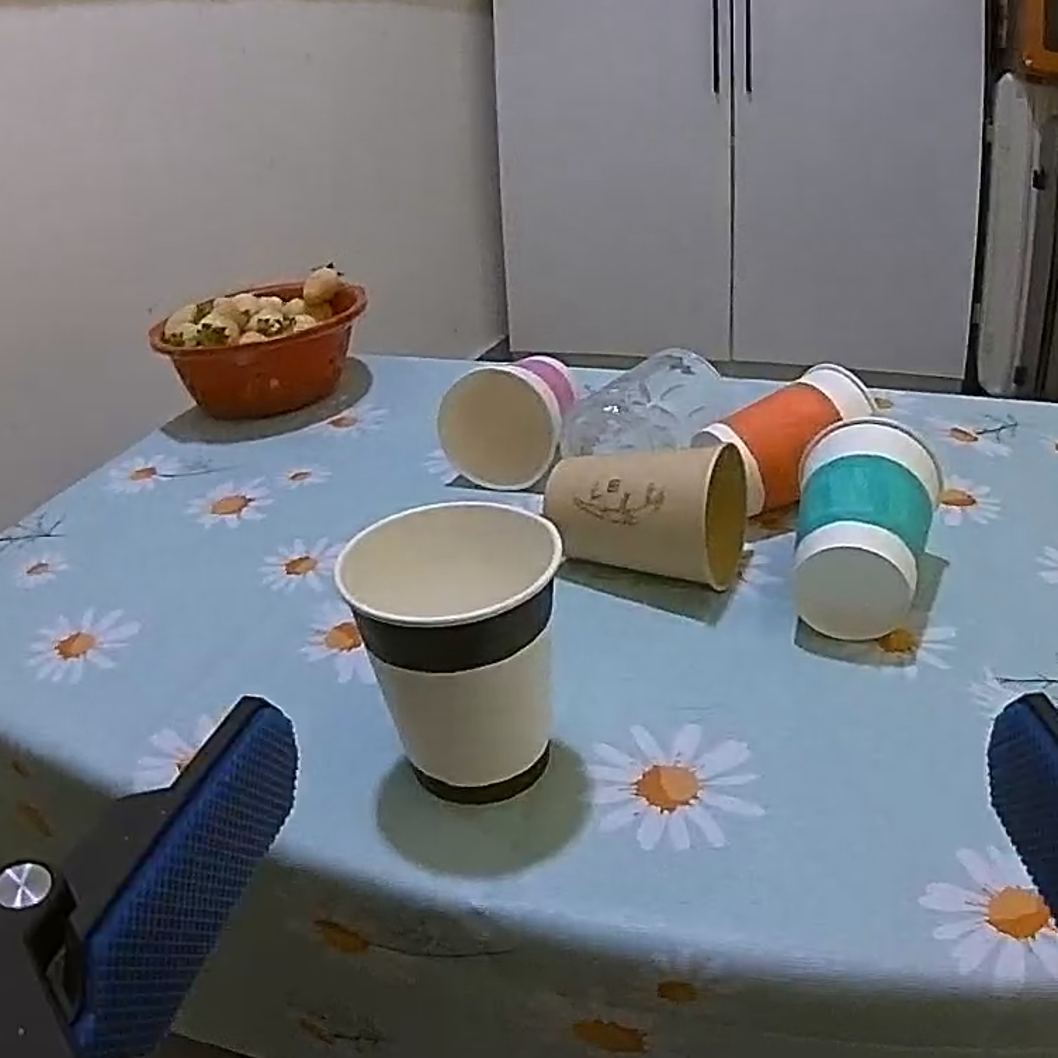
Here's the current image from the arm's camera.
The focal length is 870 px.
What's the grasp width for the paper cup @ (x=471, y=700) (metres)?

approx. 0.06 m

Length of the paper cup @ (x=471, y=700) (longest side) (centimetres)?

approx. 11 cm

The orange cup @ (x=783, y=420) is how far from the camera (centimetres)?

approx. 47 cm

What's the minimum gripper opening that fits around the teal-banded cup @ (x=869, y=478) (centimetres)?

approx. 6 cm

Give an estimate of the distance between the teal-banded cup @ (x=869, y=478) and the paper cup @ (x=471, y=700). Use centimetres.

approx. 21 cm

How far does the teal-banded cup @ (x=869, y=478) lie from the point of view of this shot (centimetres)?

approx. 38 cm

